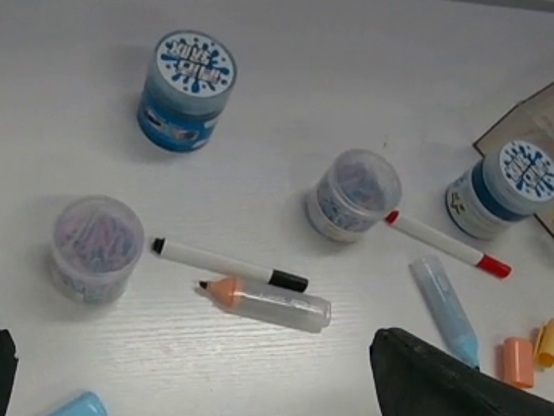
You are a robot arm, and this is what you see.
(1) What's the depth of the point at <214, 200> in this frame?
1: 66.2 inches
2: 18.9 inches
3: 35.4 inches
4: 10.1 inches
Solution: 2: 18.9 inches
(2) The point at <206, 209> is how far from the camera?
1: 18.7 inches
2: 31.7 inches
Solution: 1: 18.7 inches
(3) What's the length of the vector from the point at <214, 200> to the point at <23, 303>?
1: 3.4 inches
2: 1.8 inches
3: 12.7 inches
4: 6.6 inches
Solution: 4: 6.6 inches
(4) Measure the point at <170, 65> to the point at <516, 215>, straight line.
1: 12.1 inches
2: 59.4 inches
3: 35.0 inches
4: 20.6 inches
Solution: 1: 12.1 inches
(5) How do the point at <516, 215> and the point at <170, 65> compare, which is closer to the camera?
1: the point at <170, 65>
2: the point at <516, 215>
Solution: 1: the point at <170, 65>
